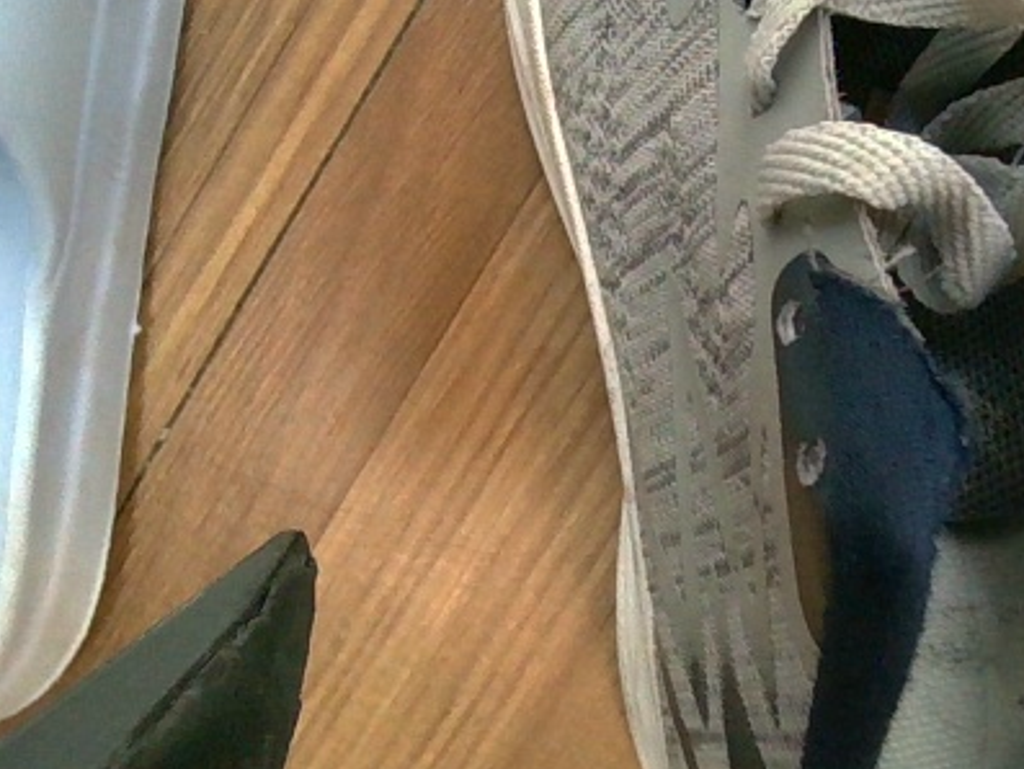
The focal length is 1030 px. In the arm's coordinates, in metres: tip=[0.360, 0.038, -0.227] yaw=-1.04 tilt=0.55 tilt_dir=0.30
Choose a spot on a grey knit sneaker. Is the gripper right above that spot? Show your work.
Grey knit sneaker: pixel (844, 6)
Where the gripper would land: (695, 527)
Error right in the picture ≈ 0.012 m
Error up in the picture ≈ 0.059 m
Picture right, in the arm's axes = (cos(yaw), sin(yaw)) = (cos(-1.04), sin(-1.04)) = (0.506, -0.862)
Picture up, in the arm's axes = (-sin(yaw), cos(yaw)) = (0.862, 0.506)
Move = error right * picture right + error up * picture up = 0.012 * (0.506, -0.862) + 0.059 * (0.862, 0.506) = (0.057, 0.020) m
Goal = tip + move = (0.360, 0.038) + (0.057, 0.020) = (0.417, 0.058) m
Length of the move = sqrt(0.057^2 + 0.020^2) = 0.060 m
Lined up (within 0.02 m)? 0.060 >= 0.02, so no
